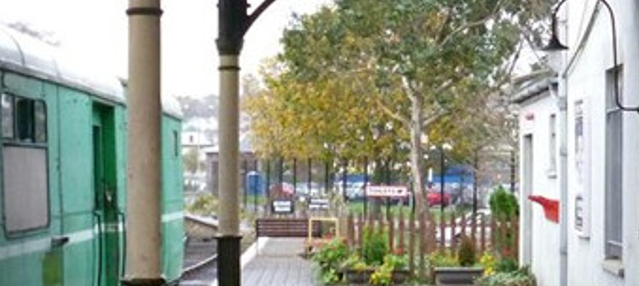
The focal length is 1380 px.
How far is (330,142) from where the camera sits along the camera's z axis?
34.3 metres

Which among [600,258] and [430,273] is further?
[430,273]

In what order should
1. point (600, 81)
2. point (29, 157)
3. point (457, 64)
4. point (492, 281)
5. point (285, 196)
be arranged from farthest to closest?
point (285, 196) > point (457, 64) > point (492, 281) > point (600, 81) > point (29, 157)

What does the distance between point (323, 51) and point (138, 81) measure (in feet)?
76.9

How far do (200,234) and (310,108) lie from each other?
25.7ft

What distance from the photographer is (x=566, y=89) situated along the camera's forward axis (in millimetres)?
15276

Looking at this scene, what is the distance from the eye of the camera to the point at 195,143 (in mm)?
76029

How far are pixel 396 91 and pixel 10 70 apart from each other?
22.1 metres

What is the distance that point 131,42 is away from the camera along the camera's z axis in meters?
6.48

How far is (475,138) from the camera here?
39.0 meters

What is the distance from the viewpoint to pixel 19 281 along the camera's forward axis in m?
9.32

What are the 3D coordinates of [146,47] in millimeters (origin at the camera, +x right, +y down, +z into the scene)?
(-790, -434, 6463)

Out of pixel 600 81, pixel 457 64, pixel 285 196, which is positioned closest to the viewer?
pixel 600 81

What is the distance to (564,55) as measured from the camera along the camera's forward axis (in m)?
15.1

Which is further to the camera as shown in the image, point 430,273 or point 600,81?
point 430,273

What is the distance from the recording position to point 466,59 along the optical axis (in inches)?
1106

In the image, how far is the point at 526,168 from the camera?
2007 cm

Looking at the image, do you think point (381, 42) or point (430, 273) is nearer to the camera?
point (430, 273)

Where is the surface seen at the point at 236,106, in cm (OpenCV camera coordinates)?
(-64, -28, 1091)

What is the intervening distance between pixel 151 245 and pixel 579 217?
8764mm

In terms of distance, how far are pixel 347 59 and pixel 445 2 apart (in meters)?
3.63

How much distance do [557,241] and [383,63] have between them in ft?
44.6

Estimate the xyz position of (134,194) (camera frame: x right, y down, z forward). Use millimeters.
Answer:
(-837, 238, 6384)
